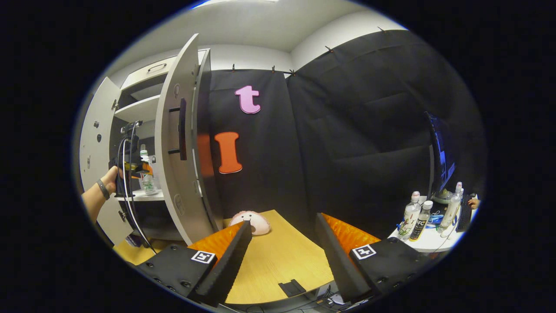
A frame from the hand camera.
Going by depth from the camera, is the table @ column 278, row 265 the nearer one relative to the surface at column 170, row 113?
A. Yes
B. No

B

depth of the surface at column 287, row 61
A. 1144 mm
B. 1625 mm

B

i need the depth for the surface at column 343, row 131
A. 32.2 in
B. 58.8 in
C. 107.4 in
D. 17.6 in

A

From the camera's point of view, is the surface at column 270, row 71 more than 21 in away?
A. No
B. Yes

B

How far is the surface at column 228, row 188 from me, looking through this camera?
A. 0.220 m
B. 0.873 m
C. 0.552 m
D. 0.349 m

B

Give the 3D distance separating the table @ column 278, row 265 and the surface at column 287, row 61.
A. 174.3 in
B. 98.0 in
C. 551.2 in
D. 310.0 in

B

